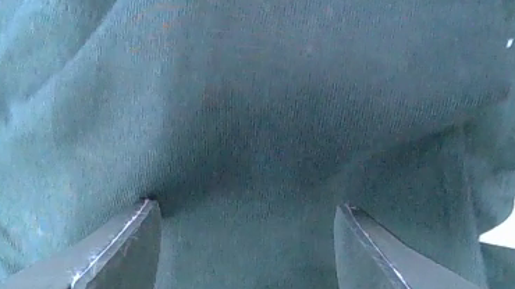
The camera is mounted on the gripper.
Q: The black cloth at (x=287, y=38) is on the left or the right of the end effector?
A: Hmm, right.
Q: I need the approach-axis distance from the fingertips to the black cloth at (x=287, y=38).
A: About 2.6 centimetres, forward only.
